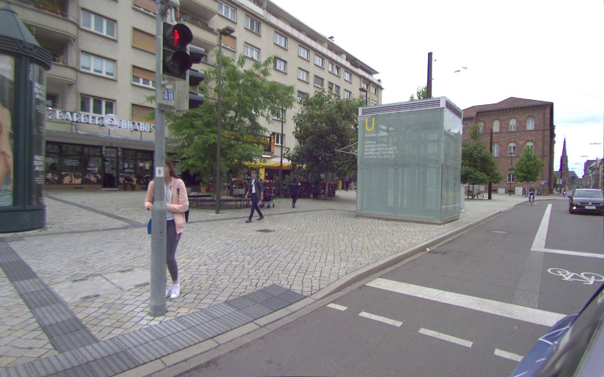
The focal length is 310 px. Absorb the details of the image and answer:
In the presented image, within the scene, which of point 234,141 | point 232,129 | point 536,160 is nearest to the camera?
point 234,141

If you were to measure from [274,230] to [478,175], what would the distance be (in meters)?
29.6

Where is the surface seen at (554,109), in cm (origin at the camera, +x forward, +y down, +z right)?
(6309, -1464, 5188)

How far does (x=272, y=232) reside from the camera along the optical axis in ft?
29.9

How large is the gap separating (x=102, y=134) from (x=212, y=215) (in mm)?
15243

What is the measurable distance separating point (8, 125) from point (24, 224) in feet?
7.43

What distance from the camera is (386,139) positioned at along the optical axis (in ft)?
40.3

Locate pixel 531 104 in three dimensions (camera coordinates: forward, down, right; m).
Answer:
(59.05, -14.66, 44.19)

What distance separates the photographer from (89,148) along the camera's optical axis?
79.3 feet

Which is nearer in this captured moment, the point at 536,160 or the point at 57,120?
the point at 57,120

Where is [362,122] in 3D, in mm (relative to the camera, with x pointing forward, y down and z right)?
(12956, -2490, 2664)

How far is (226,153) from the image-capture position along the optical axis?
45.6ft

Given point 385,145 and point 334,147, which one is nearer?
point 385,145

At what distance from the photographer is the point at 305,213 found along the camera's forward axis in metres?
14.0

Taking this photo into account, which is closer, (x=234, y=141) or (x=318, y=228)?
(x=318, y=228)

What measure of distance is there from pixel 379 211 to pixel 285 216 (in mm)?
3767

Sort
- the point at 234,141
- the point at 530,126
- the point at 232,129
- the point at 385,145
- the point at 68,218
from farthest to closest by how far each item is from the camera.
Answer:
the point at 530,126 > the point at 232,129 > the point at 234,141 > the point at 385,145 > the point at 68,218

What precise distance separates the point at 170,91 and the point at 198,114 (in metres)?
11.4

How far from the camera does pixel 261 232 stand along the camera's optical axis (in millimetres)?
9111

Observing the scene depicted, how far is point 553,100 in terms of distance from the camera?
57.0 metres

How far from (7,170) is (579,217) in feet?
72.1

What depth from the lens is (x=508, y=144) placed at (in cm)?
6177

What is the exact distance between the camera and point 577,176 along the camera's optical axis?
196ft
